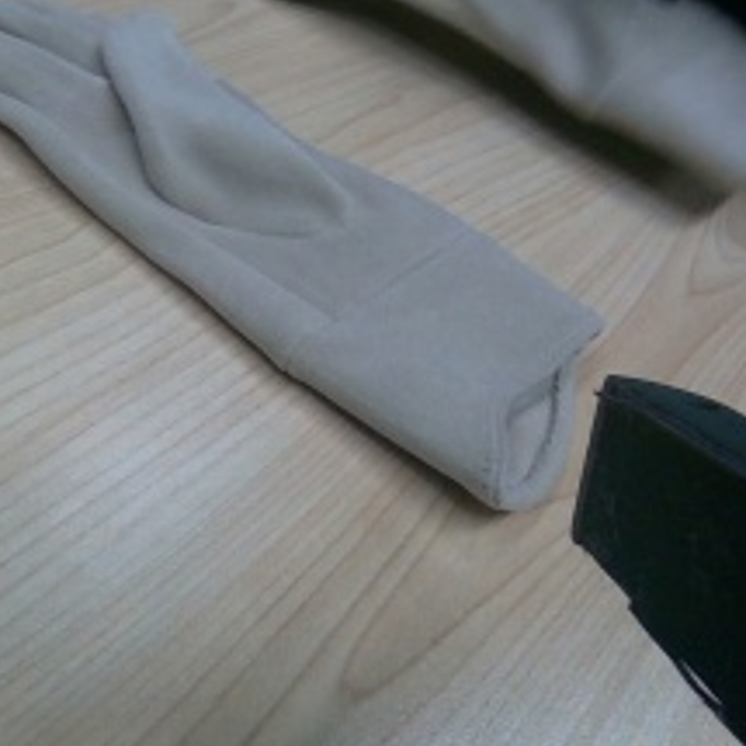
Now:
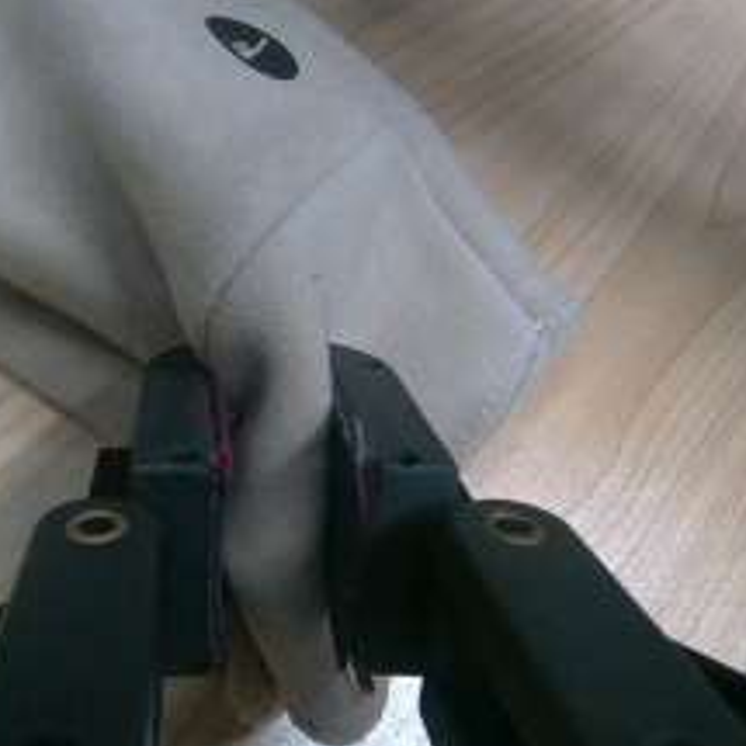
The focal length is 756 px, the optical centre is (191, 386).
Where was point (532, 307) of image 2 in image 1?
[581, 325]
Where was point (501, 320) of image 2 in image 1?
[563, 331]
